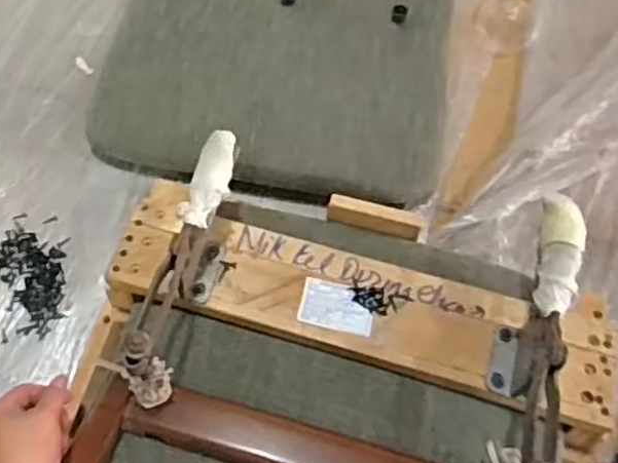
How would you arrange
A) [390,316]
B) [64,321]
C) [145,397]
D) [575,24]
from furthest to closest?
1. [575,24]
2. [64,321]
3. [390,316]
4. [145,397]

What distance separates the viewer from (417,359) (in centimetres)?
70.7

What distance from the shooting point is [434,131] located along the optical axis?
0.88 metres

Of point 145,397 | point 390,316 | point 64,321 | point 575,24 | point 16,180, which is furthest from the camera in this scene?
point 575,24

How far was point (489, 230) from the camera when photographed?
34.34 inches

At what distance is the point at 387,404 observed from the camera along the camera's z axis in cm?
70.2

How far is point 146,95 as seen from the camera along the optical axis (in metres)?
0.87

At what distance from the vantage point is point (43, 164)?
88.3 cm

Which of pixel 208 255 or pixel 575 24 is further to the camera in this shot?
pixel 575 24

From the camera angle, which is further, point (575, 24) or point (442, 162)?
point (575, 24)

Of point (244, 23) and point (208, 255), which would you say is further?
point (244, 23)

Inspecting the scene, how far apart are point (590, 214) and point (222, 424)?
518 mm

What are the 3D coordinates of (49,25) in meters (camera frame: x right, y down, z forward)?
(-0.374, -0.300, 0.977)

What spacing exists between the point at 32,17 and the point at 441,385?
750 millimetres

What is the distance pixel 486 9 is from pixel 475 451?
0.62 metres

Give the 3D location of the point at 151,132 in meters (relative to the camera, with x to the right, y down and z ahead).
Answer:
(-0.193, -0.121, 0.847)

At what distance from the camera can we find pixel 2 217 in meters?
0.84

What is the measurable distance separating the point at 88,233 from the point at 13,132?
0.630ft

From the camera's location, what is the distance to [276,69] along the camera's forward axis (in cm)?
90.7

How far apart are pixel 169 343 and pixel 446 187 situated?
1.333 feet

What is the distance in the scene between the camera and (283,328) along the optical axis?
707 mm

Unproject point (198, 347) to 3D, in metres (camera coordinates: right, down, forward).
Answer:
(-0.112, 0.117, 0.712)

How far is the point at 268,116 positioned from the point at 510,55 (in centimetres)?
35.9
